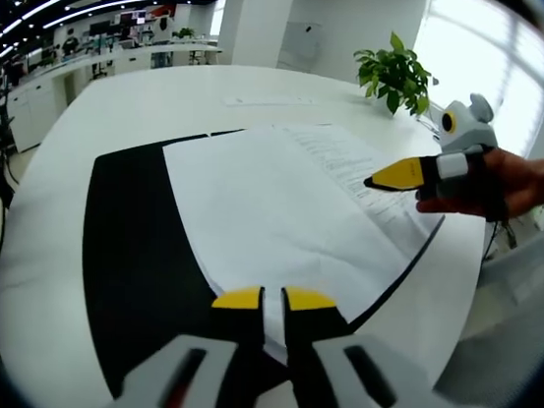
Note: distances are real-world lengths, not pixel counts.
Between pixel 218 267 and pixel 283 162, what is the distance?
0.169m

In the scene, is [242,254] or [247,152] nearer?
[242,254]

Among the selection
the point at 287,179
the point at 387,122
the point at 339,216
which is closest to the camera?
the point at 339,216

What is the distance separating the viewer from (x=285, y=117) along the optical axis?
1.377ft

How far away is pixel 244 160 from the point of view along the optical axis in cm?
26.6

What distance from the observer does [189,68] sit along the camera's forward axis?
27.58 inches

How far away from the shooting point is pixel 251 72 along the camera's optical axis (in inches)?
30.40

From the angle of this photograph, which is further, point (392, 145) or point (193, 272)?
point (392, 145)

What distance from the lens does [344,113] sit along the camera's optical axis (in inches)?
22.11

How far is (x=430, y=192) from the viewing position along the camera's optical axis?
0.167 meters

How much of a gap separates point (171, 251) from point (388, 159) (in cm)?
42.2

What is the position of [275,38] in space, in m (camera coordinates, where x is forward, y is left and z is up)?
(2.253, -0.053, 2.331)

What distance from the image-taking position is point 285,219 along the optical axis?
0.676ft

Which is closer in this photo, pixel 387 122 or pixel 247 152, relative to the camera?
pixel 247 152

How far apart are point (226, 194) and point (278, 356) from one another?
0.164 meters

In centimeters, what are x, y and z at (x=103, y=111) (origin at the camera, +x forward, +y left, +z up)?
(32.2, 38.9, 20.4)

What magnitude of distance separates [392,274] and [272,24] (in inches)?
123.28

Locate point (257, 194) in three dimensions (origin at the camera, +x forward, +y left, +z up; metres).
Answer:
(0.226, 0.016, 0.011)

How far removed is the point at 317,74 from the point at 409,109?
241.8cm

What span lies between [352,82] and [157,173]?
2855 mm

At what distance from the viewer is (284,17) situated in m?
2.005

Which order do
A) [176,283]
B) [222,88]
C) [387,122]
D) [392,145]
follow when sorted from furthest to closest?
[387,122], [222,88], [392,145], [176,283]

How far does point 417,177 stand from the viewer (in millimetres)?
155
